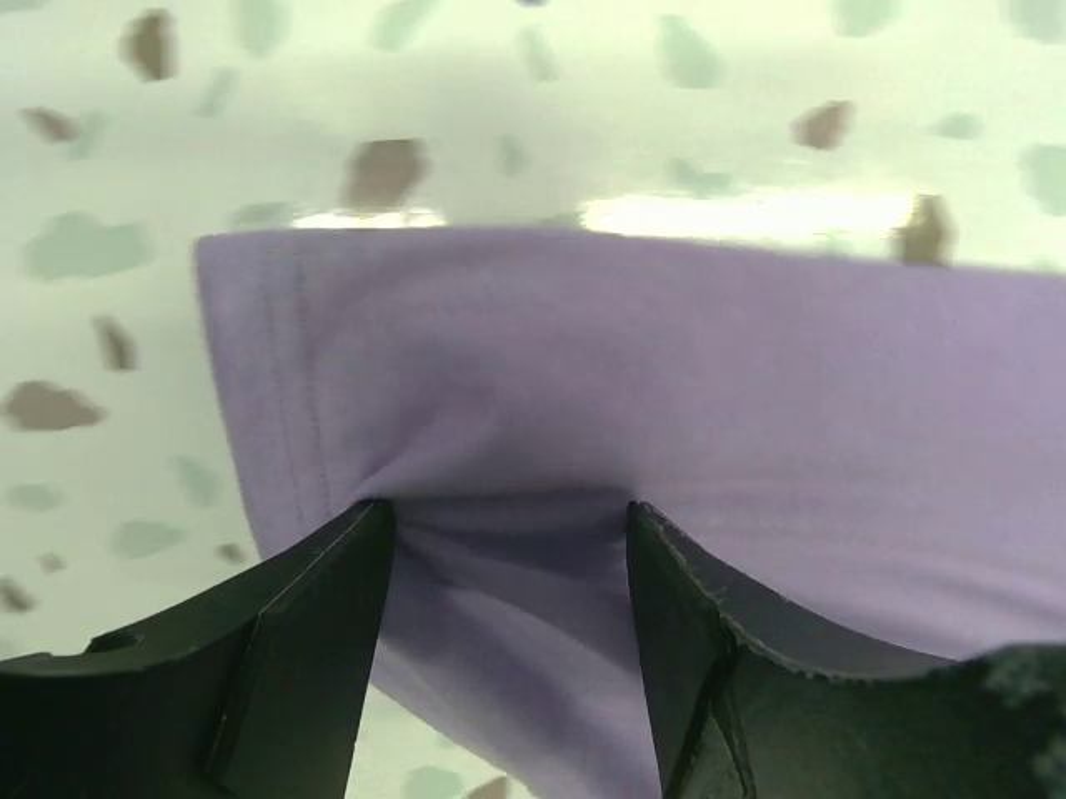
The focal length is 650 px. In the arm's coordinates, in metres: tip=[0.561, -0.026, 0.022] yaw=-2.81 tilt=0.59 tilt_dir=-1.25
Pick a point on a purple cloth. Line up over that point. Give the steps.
Purple cloth: pixel (850, 425)
Going straight down, the gripper lands at: (508, 507)
Gap right in the image ≈ 0.079 m
Gap up in the image ≈ 0.019 m
Image right, in the arm's axes = (cos(yaw), sin(yaw)) = (cos(-2.81), sin(-2.81)) = (-0.946, -0.326)
Image up, in the arm's axes = (-sin(yaw), cos(yaw)) = (0.326, -0.946)
Move = gap right * image right + gap up * image up = 0.079 * (-0.946, -0.326) + 0.019 * (0.326, -0.946) = (-0.069, -0.044) m
Goal = tip + move = (0.561, -0.026) + (-0.069, -0.044) = (0.492, -0.070) m
Length of the move = sqrt((-0.069)^2 + (-0.044)^2) = 0.082 m
Already lined up (within 0.02 m)? 0.082 >= 0.02, so no
